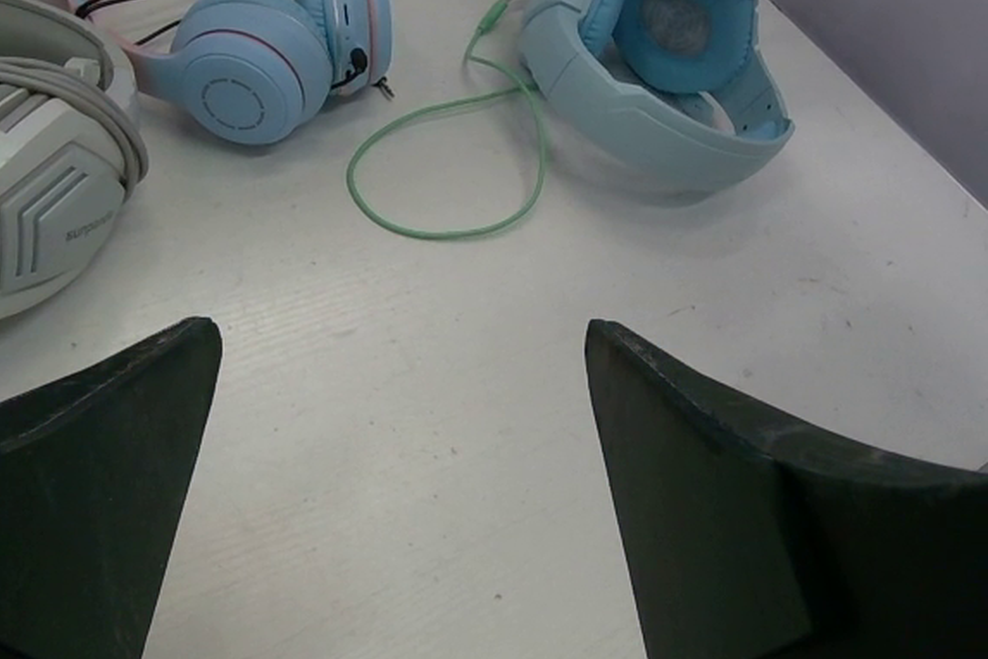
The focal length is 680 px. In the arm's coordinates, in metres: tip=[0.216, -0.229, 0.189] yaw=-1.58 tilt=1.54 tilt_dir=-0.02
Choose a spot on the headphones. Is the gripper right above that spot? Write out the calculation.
Headphones: at (661, 71)
Where the gripper would land: (295, 541)
Gap right in the picture ~ 0.224 m
Gap up in the picture ~ 0.339 m
Picture right, in the arm's axes = (cos(yaw), sin(yaw)) = (cos(-1.58), sin(-1.58)) = (-0.009, -1.000)
Picture up, in the arm's axes = (-sin(yaw), cos(yaw)) = (1.000, -0.009)
Move = gap right * picture right + gap up * picture up = 0.224 * (-0.009, -1.000) + 0.339 * (1.000, -0.009) = (0.337, -0.227) m
New position = tip + move = (0.216, -0.229) + (0.337, -0.227) = (0.553, -0.456) m
Length of the move = sqrt(0.337**2 + (-0.227)**2) = 0.406 m
Lined up (within 0.02 m)? 0.406 >= 0.02, so no
